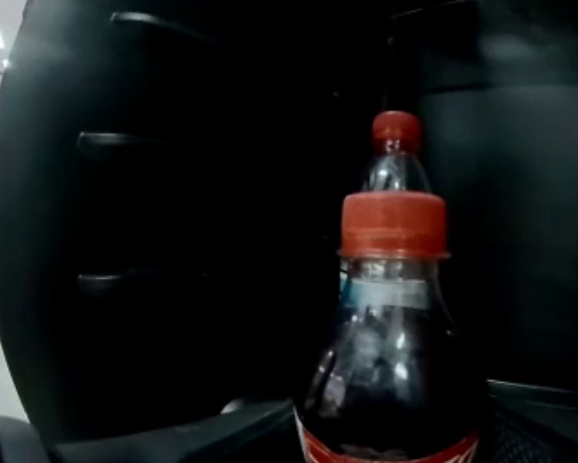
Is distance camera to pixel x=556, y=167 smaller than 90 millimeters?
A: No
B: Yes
A
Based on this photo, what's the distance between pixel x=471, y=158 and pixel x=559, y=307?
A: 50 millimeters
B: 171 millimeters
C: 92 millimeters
B
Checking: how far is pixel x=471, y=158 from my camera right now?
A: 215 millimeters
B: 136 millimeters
A
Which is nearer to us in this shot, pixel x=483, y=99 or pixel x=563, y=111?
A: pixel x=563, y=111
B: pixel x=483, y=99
A
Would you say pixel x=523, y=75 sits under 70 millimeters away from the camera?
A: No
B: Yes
A
